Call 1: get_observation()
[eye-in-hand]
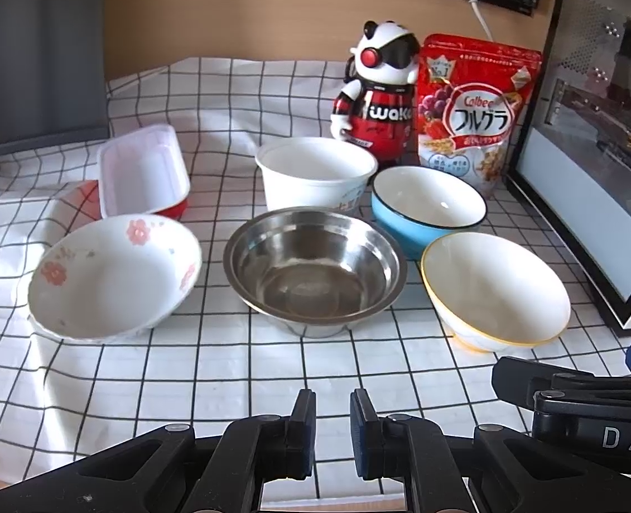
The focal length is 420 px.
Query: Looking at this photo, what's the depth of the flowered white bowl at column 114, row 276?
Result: The flowered white bowl at column 114, row 276 lies at roughly 42.3 cm from the camera.
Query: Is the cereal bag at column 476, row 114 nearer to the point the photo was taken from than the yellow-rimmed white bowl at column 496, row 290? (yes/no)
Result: no
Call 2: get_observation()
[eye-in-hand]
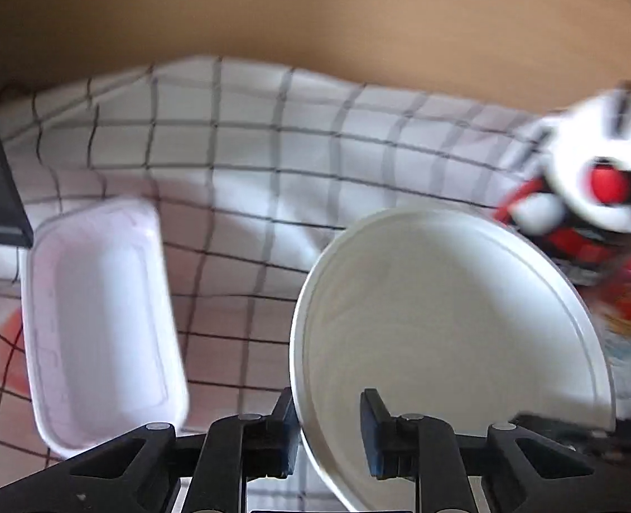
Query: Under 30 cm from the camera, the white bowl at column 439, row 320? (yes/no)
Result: yes
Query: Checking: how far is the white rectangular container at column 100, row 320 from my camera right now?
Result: The camera is separated from the white rectangular container at column 100, row 320 by 28.3 cm.
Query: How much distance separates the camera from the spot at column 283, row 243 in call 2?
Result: By my estimate, the spot at column 283, row 243 in call 2 is 31.8 cm from the camera.
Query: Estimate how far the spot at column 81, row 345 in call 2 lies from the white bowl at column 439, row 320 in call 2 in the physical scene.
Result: The Euclidean distance from the white bowl at column 439, row 320 in call 2 to the spot at column 81, row 345 in call 2 measures 25.8 cm.
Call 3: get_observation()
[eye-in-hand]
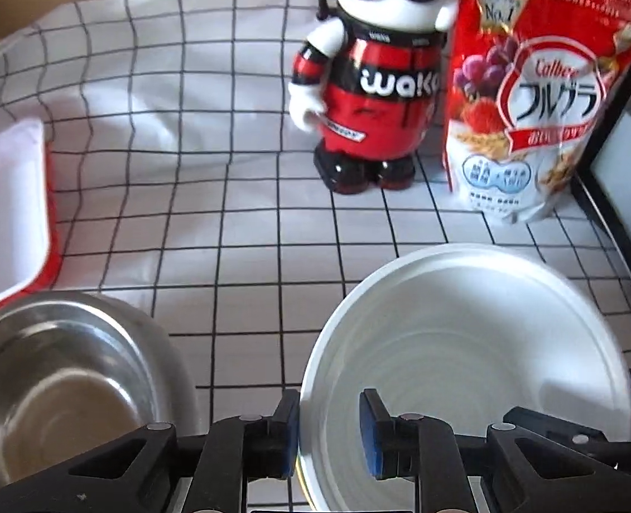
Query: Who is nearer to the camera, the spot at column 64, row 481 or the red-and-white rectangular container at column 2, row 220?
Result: Of the spot at column 64, row 481 and the red-and-white rectangular container at column 2, row 220, the lower depth value goes to the spot at column 64, row 481.
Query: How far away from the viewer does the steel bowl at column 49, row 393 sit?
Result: The range from the camera to the steel bowl at column 49, row 393 is 23.0 cm.
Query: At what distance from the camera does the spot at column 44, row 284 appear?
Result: The range from the camera to the spot at column 44, row 284 is 27.9 cm.
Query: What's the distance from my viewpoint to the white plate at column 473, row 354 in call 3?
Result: The range from the camera to the white plate at column 473, row 354 in call 3 is 16.1 cm.
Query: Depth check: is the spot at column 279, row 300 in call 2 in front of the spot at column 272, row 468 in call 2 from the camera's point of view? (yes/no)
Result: no
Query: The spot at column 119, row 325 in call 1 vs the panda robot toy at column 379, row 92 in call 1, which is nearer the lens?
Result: In the comparison between the spot at column 119, row 325 in call 1 and the panda robot toy at column 379, row 92 in call 1, the closer to the camera is the spot at column 119, row 325 in call 1.
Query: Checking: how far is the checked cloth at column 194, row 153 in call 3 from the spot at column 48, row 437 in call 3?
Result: Going straight from the checked cloth at column 194, row 153 in call 3 to the spot at column 48, row 437 in call 3 covers 26.5 cm.
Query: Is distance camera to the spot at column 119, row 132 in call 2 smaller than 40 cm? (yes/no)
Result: yes
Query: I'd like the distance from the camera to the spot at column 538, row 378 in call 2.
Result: The depth of the spot at column 538, row 378 in call 2 is 16.0 cm.
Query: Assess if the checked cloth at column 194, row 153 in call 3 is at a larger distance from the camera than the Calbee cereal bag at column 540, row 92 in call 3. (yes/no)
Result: yes
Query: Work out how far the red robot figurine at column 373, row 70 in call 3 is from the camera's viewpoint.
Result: The photo places the red robot figurine at column 373, row 70 in call 3 at a depth of 27.2 cm.
